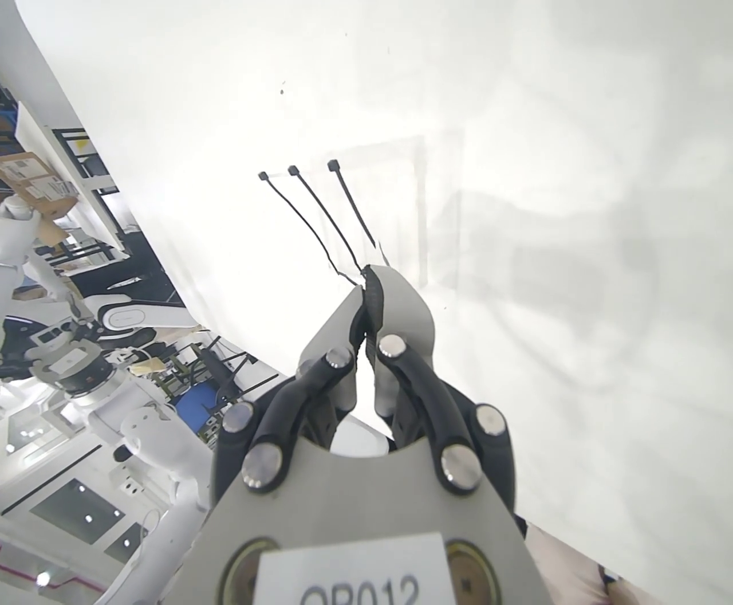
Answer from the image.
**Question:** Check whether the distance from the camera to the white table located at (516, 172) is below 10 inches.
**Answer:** Yes.

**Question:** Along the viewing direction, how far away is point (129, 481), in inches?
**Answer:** 148.1 inches.

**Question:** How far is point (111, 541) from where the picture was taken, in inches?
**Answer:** 139.4 inches.

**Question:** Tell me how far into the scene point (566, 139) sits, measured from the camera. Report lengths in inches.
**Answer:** 4.1 inches.

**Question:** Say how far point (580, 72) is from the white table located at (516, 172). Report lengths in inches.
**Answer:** 1.5 inches.

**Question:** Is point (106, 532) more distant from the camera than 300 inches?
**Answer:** No.

